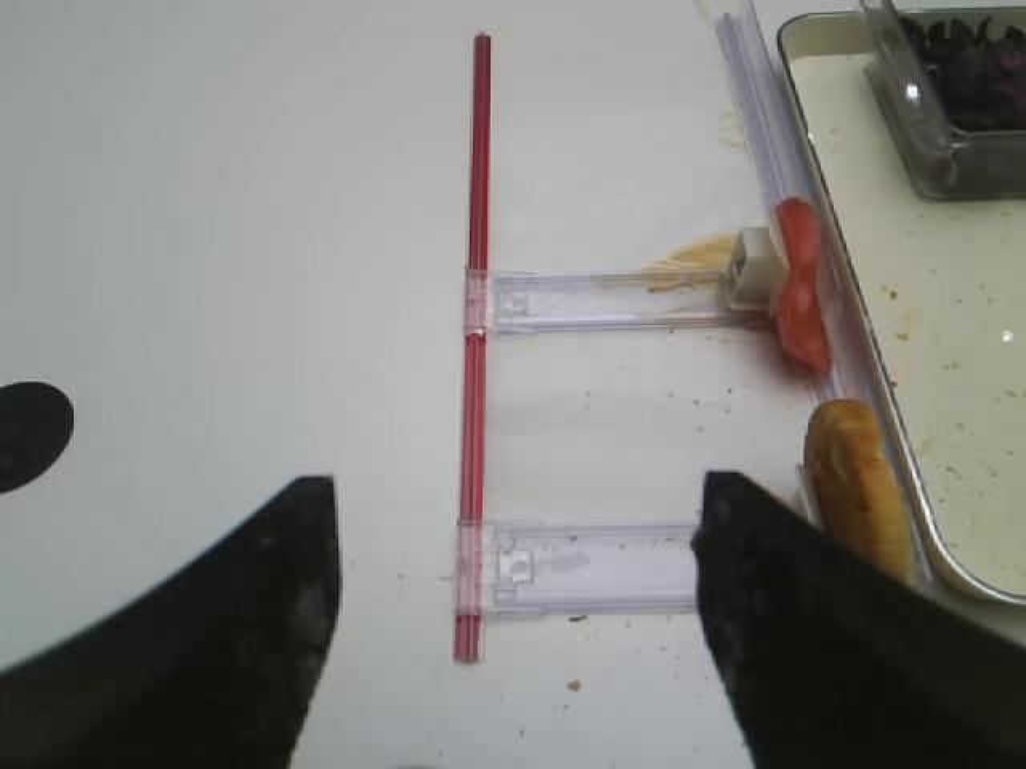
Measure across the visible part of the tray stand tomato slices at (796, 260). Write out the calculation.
Physical size: about 8.1 cm
Opposite edges: (791, 197), (805, 367)
Apparent size = sqrt((805 - 791)^2 + (367 - 197)^2) = 171 px
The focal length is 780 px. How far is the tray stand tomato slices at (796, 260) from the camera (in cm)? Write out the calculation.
Depth = focal length * physical size / apparent size = 780 * 8.1 / 171 = 36.9 cm
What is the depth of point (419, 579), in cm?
32.4
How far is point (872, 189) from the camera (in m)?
0.437
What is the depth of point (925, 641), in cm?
7.2
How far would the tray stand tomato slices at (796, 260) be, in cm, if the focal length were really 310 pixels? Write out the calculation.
Depth = focal length * physical size / apparent size = 310 * 8.1 / 171 = 14.7 cm
